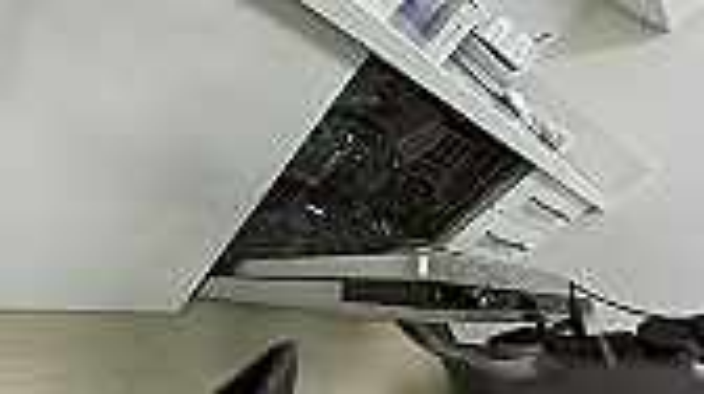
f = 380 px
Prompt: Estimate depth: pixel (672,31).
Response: 1.22 m.

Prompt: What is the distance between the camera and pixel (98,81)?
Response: 0.43 m.

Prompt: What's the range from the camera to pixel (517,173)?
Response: 0.95 m.

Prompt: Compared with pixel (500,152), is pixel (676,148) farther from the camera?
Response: Yes.

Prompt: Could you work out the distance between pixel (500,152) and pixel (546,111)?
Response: 0.63 m.

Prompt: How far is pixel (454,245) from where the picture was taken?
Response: 1.04 m.

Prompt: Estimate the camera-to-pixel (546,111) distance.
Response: 1.42 m.

